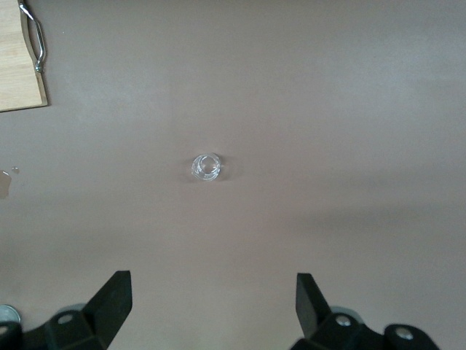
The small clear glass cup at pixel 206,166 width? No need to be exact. approx. 58mm
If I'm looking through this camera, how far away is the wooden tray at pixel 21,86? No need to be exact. approx. 520mm
